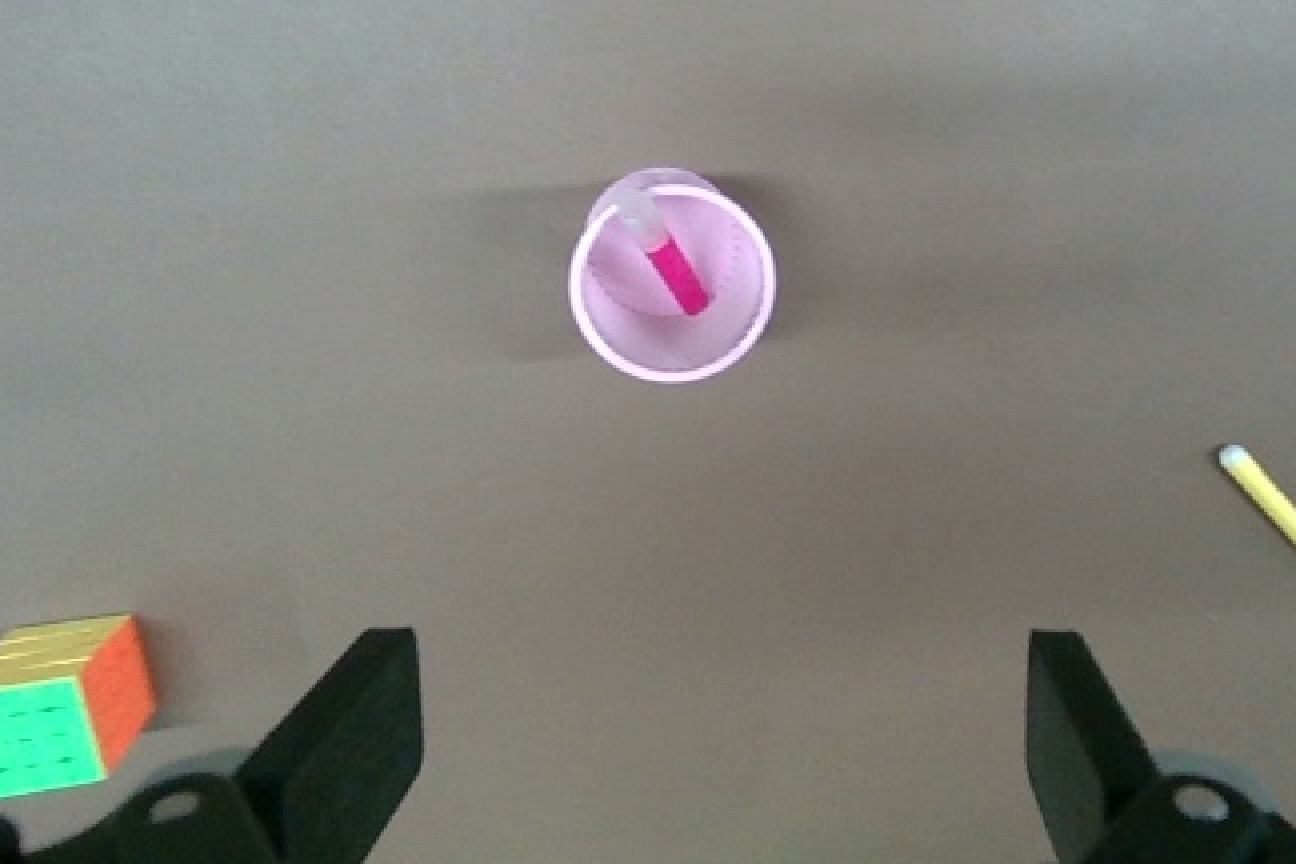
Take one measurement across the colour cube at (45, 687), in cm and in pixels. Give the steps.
True size ≈ 8.5 cm
Endpoints: (35, 624), (63, 787)
Size in pixels = √((63 - 35)² + (787 - 624)²) = 165 px
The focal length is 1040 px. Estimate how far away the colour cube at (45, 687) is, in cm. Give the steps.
Distance from the camera = focal length · true size / size in pixels = 1040 · 8.5 / 165 = 53.6 cm
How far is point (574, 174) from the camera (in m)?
0.54
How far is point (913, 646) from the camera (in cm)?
63.8
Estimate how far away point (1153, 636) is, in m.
0.67
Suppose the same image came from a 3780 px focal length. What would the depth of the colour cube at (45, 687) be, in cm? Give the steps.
Distance from the camera = focal length · true size / size in pixels = 3780 · 8.5 / 165 = 194.7 cm
